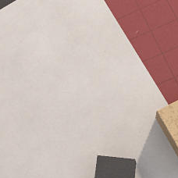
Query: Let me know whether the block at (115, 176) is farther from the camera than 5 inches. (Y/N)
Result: Y
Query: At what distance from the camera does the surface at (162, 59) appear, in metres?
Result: ~0.401 metres
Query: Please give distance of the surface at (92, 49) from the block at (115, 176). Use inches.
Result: ~7.6 inches
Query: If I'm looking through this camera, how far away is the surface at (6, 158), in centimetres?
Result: ~39.1 centimetres
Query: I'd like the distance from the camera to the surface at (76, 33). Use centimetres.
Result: ~43.9 centimetres
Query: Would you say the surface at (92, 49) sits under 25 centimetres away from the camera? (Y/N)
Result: N
